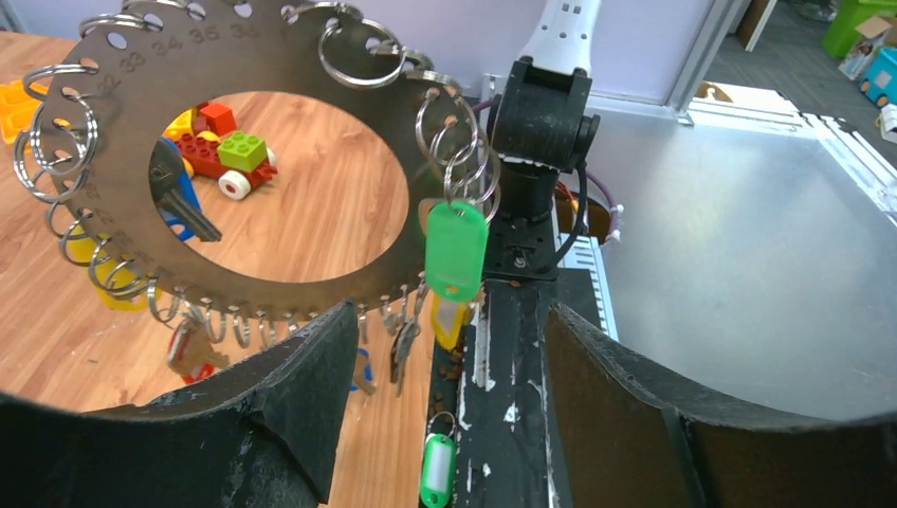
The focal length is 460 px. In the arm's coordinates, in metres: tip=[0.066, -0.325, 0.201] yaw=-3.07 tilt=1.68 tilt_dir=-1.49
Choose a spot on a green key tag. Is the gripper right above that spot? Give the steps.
Green key tag: pixel (437, 471)
Going straight down, the gripper lands at: (430, 504)
Error right in the picture ≈ 0.004 m
Error up in the picture ≈ 0.023 m
Picture right, in the arm's axes = (cos(yaw), sin(yaw)) = (cos(-3.07), sin(-3.07)) = (-0.997, -0.072)
Picture up, in the arm's axes = (-sin(yaw), cos(yaw)) = (0.072, -0.997)
Move = error right * picture right + error up * picture up = 0.004 * (-0.997, -0.072) + 0.023 * (0.072, -0.997) = (-0.002, -0.023) m
New position = tip + move = (0.066, -0.325) + (-0.002, -0.023) = (0.064, -0.348) m
Distance to move = sqrt((-0.002)^2 + (-0.023)^2) = 0.023 m
Lined up (within 0.02 m)? 0.023 >= 0.02, so no
